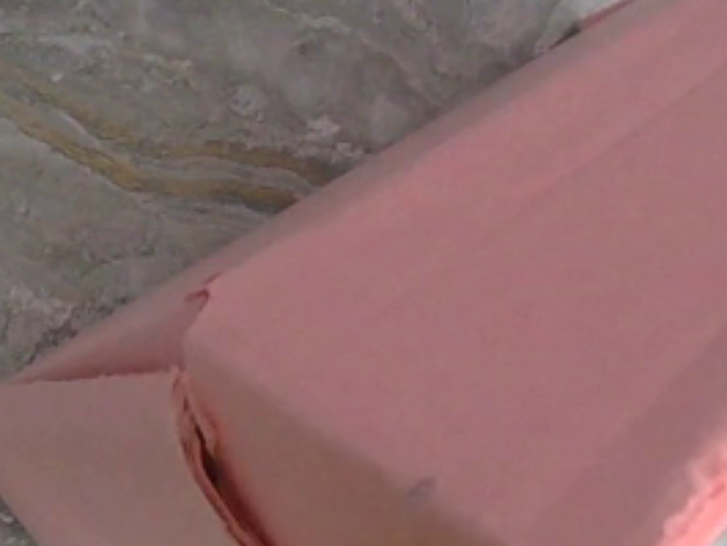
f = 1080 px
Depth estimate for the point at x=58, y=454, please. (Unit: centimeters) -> 12.1 cm
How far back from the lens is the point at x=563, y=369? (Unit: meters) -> 0.073 m
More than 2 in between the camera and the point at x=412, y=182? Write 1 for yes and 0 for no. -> 1
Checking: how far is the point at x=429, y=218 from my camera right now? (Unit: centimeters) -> 9.0 cm
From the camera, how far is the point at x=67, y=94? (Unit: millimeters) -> 182 mm
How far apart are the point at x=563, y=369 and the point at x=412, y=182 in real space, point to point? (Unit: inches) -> 1.1 in
